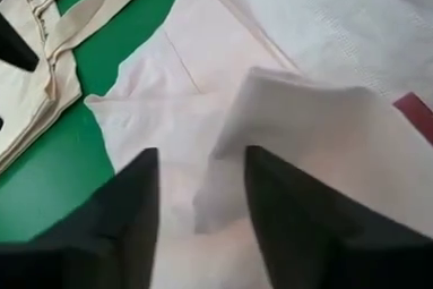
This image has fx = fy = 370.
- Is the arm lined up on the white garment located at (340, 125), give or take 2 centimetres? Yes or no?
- no
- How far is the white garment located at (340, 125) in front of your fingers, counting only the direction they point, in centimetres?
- About 1.7 centimetres along the axis.
